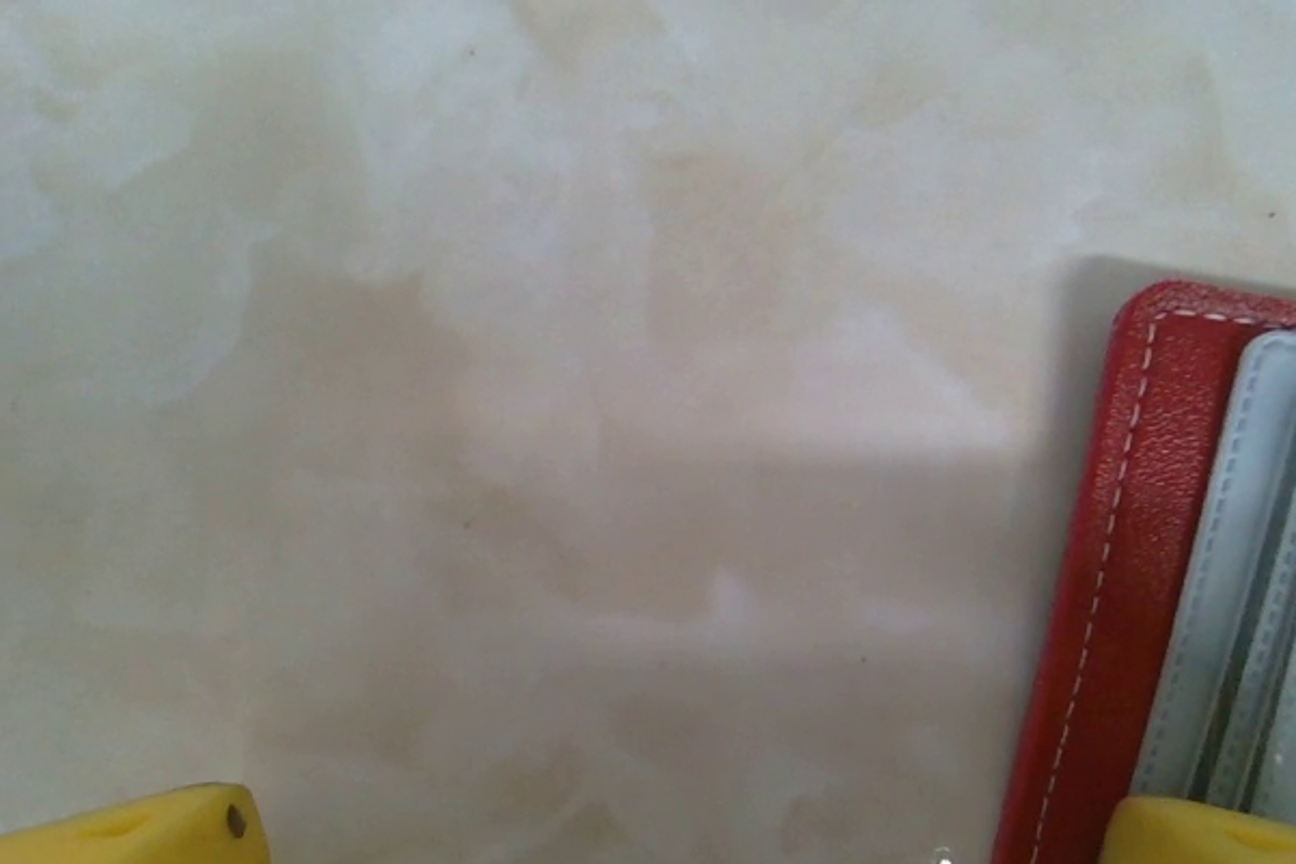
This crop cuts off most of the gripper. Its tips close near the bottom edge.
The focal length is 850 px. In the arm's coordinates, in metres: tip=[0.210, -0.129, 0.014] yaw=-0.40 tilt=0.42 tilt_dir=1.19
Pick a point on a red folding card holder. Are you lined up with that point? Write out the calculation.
Red folding card holder: pixel (1180, 335)
Spot straight below the gripper: (683, 814)
Offset right in the picture ≈ 0.054 m
Offset up in the picture ≈ 0.055 m
Picture right, in the arm's axes = (cos(yaw), sin(yaw)) = (cos(-0.40), sin(-0.40)) = (0.921, -0.389)
Picture up, in the arm's axes = (-sin(yaw), cos(yaw)) = (0.389, 0.921)
Move = offset right · picture right + offset up · picture up = 0.054 · (0.921, -0.389) + 0.055 · (0.389, 0.921) = (0.071, 0.030) m
Goal = tip + move = (0.210, -0.129) + (0.071, 0.030) = (0.281, -0.099) m
Distance to move = √(0.071² + 0.030²) = 0.077 m
Lined up (within 0.02 m)? 0.077 ≥ 0.02, so no
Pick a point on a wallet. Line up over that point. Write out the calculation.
Wallet: pixel (1210, 658)
Spot straight below the gripper: (683, 814)
Offset right in the picture ≈ 0.056 m
Offset up in the picture ≈ 0.021 m
Picture right, in the arm's axes = (cos(yaw), sin(yaw)) = (cos(-0.40), sin(-0.40)) = (0.921, -0.389)
Picture up, in the arm's axes = (-sin(yaw), cos(yaw)) = (0.389, 0.921)
Move = offset right · picture right + offset up · picture up = 0.056 · (0.921, -0.389) + 0.021 · (0.389, 0.921) = (0.060, -0.002) m
Goal = tip + move = (0.210, -0.129) + (0.060, -0.002) = (0.270, -0.131) m
Distance to move = √(0.060² + (-0.002)²) = 0.060 m
Lined up before the move (within 0.02 m)? 0.060 ≥ 0.02, so no
